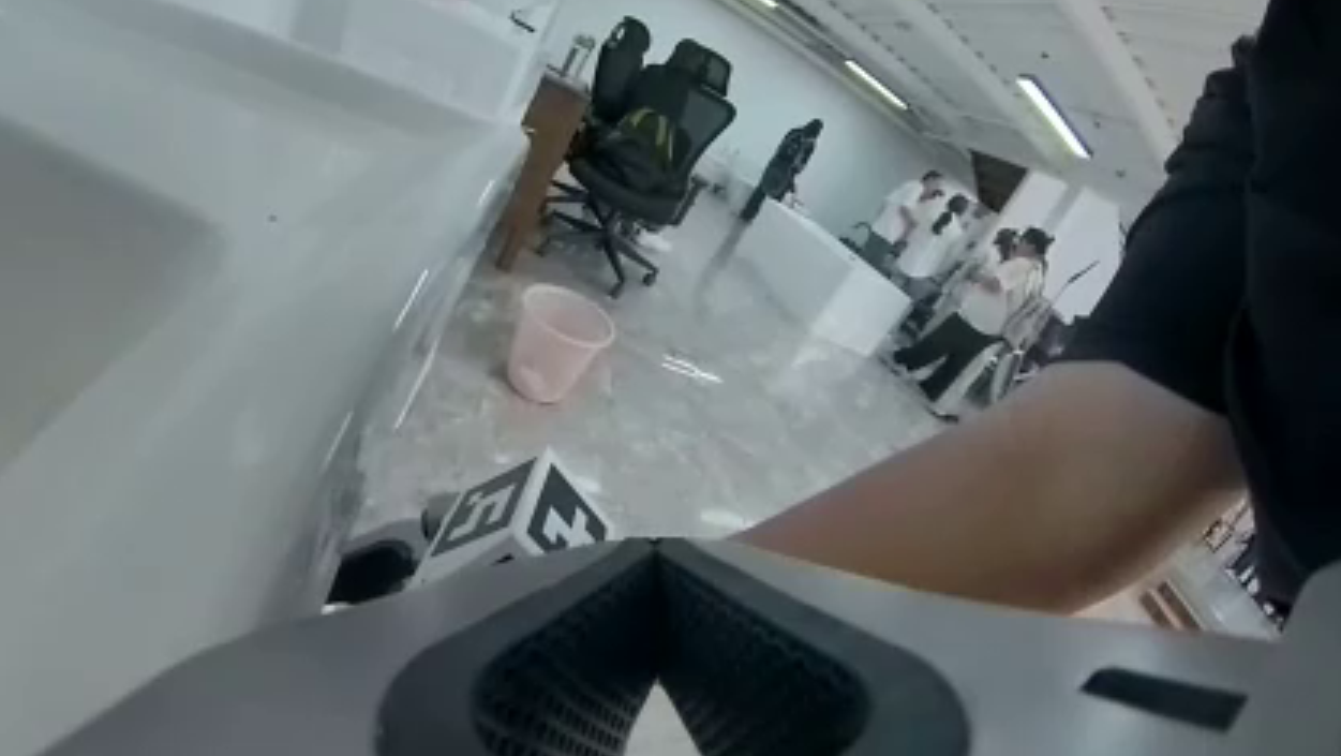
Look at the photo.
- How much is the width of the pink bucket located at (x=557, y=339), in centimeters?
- 23.6cm
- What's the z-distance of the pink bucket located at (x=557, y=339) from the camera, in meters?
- 1.212m
